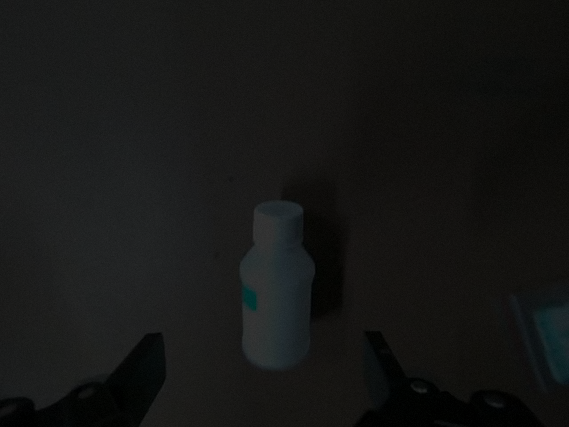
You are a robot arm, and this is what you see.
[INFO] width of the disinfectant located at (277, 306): 41 mm
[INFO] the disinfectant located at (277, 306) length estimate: 105 mm
